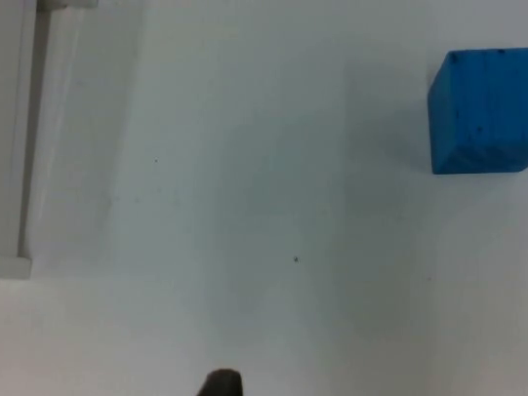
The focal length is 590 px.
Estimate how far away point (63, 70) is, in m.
0.364
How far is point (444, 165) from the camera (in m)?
0.319
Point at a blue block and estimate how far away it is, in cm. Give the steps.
Pixel: (491, 102)
Edge pixels: (490, 50), (495, 172)
Size in the image = √((495 - 490)² + (172 - 50)²) = 122 px
True size ≈ 6.5 cm
Distance from the camera = focal length · true size / size in the image = 590 · 6.5 / 122 = 31.4 cm
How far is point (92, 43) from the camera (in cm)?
36.6
